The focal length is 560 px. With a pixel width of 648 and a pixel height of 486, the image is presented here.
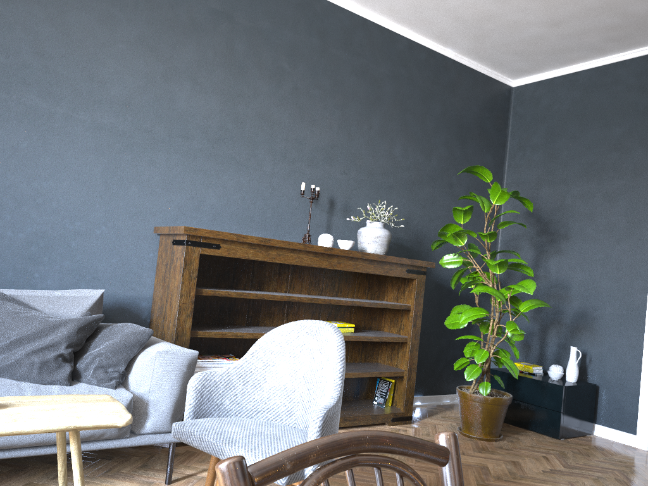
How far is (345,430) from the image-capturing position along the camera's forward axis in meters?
3.66

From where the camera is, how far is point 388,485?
275cm

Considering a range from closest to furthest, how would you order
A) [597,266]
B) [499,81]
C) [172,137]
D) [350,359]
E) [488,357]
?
1. [172,137]
2. [488,357]
3. [350,359]
4. [597,266]
5. [499,81]

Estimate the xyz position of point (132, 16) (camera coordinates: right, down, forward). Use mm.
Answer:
(-1094, -1348, 3206)

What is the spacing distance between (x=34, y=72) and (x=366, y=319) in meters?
2.68

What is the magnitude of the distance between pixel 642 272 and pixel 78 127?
395 centimetres

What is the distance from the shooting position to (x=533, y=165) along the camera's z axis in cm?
502

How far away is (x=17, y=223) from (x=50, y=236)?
0.17 metres

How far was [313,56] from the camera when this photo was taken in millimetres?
3947

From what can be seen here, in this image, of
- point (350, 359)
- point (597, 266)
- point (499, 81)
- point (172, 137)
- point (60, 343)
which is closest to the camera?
point (60, 343)

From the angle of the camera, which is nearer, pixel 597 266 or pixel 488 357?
pixel 488 357

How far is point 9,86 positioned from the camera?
9.36ft

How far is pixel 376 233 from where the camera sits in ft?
12.7

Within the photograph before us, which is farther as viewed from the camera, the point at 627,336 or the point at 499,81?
the point at 499,81

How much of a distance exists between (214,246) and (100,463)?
120 centimetres

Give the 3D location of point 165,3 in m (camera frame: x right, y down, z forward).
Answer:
(-0.94, -1.47, 3.32)

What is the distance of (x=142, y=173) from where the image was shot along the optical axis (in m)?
3.26

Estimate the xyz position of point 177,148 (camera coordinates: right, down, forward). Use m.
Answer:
(-0.88, -0.62, 3.38)

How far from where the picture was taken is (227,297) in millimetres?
3557

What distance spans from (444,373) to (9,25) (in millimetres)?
3964

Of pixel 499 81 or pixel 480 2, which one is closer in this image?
pixel 480 2

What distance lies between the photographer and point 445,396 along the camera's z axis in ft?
15.9

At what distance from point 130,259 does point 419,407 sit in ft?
8.66
